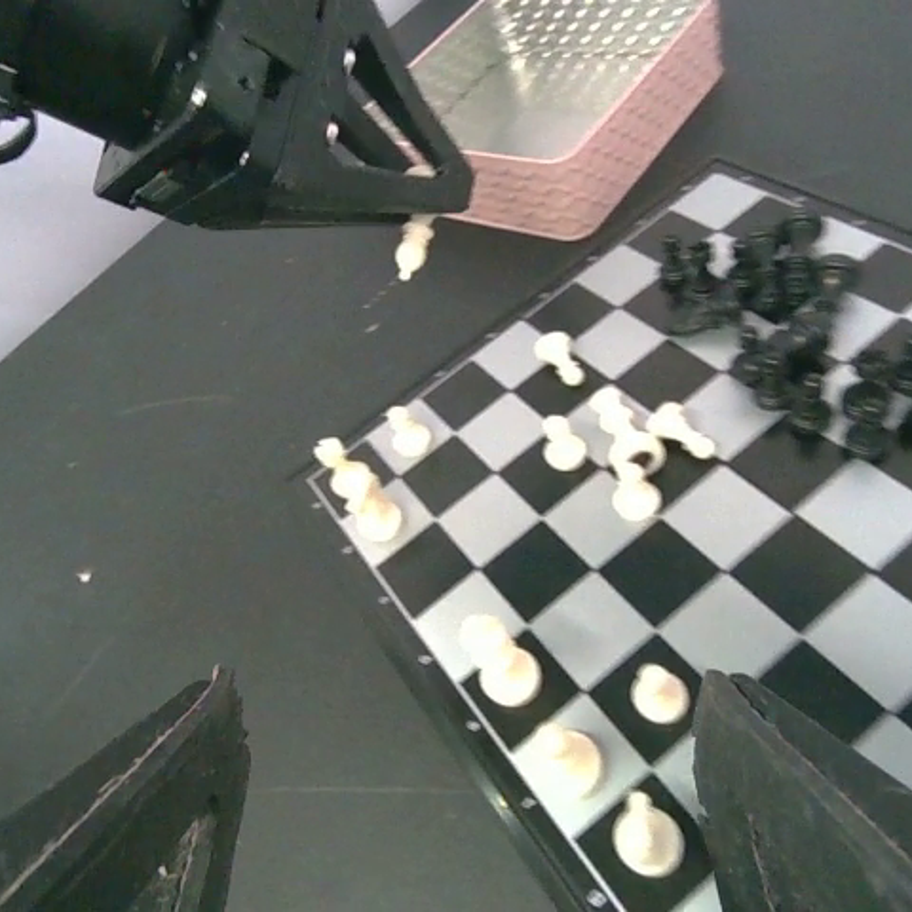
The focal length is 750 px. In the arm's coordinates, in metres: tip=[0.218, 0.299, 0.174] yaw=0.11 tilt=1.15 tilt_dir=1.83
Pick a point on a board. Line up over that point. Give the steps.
Board: pixel (888, 593)
Going straight down, the gripper lands at: (628, 896)
Offset right in the picture ~ 0.091 m
Offset up in the picture ~ 0.079 m
Picture right, in the arm's axes = (cos(yaw), sin(yaw)) = (cos(0.11), sin(0.11)) = (0.994, 0.110)
Picture up, in the arm's axes = (-sin(yaw), cos(yaw)) = (-0.110, 0.994)
Move = offset right * picture right + offset up * picture up = 0.091 * (0.994, 0.110) + 0.079 * (-0.110, 0.994) = (0.082, 0.089) m
Target = tip + move = (0.218, 0.299) + (0.082, 0.089) = (0.300, 0.388) m
Distance to move = sqrt(0.082**2 + 0.089**2) = 0.121 m
Lined up before moving (within 0.02 m)? 0.121 >= 0.02, so no
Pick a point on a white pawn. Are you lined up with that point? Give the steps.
White pawn: pixel (648, 840)
Going straight down, the gripper lands at: (628, 896)
Offset right in the picture ~ 0.009 m
Offset up in the picture ~ 0.010 m
Picture right, in the arm's axes = (cos(yaw), sin(yaw)) = (cos(0.11), sin(0.11)) = (0.994, 0.110)
Picture up, in the arm's axes = (-sin(yaw), cos(yaw)) = (-0.110, 0.994)
Move = offset right * picture right + offset up * picture up = 0.009 * (0.994, 0.110) + 0.010 * (-0.110, 0.994) = (0.008, 0.011) m
Target = tip + move = (0.218, 0.299) + (0.008, 0.011) = (0.226, 0.310) m
Distance to move = sqrt(0.008**2 + 0.011**2) = 0.014 m
Lined up (within 0.02 m)? 0.014 < 0.02, so yes
